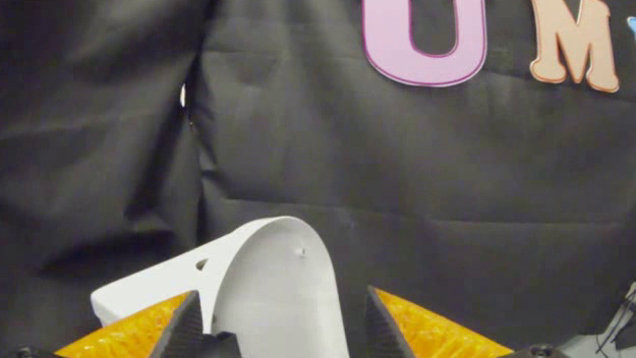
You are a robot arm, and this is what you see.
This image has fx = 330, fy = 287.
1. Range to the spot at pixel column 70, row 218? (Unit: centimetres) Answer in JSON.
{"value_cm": 35.8}
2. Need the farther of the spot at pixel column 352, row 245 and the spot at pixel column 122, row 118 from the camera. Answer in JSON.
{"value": "spot at pixel column 352, row 245"}
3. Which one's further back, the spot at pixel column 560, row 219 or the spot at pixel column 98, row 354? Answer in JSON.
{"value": "spot at pixel column 560, row 219"}
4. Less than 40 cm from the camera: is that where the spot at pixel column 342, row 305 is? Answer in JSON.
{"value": false}
